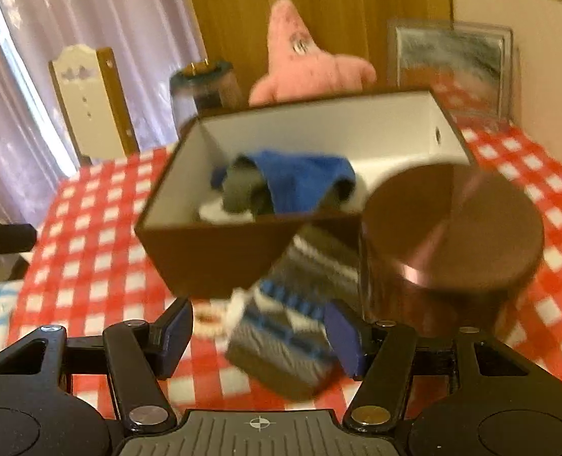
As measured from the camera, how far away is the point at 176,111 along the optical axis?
578 millimetres

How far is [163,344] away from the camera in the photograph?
95mm

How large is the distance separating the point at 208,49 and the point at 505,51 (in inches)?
20.23

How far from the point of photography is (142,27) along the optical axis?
127.2 cm

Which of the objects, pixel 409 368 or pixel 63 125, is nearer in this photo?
pixel 409 368

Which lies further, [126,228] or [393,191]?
[126,228]

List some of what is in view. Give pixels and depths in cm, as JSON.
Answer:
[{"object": "brown round tin", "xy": [448, 240], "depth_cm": 17.6}, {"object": "striped sock", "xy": [291, 311], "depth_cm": 31.7}]

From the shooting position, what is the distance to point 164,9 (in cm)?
123.5

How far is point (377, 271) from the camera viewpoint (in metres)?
0.190

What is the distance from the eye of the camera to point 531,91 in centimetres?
50.6

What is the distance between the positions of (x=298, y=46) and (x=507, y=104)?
363 mm

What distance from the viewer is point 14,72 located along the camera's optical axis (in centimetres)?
119.6

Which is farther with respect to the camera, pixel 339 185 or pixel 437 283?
pixel 339 185

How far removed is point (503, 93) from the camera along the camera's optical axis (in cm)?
51.8

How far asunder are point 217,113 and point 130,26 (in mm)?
1095

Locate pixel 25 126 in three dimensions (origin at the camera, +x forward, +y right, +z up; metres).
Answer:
(1.367, -1.135, 0.450)

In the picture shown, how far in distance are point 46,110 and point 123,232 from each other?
49.59 inches

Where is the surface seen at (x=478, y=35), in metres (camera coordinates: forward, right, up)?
(0.500, 0.328, 0.310)
